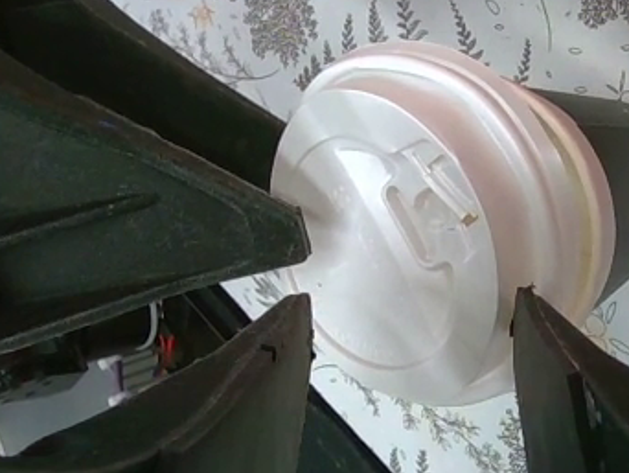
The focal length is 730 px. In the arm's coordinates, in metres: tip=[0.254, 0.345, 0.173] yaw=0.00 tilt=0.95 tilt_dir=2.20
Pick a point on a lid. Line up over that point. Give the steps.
Lid: at (400, 276)
Going straight down, the gripper lands at: (448, 296)
Offset right in the picture: about -0.014 m
Offset up in the picture: about 0.003 m
Picture right, in the arm's axes = (cos(yaw), sin(yaw)) = (cos(0.00), sin(0.00)) = (1.000, 0.000)
Picture up, in the arm's axes = (-sin(yaw), cos(yaw)) = (0.000, 1.000)
Move = offset right * picture right + offset up * picture up = -0.014 * (1.000, 0.000) + 0.003 * (0.000, 1.000) = (-0.014, 0.003) m
Target = tip + move = (0.254, 0.345) + (-0.014, 0.003) = (0.240, 0.348) m
Length of the move = sqrt((-0.014)^2 + 0.003^2) = 0.014 m
Lined up already (within 0.02 m)? 0.014 < 0.02, so yes
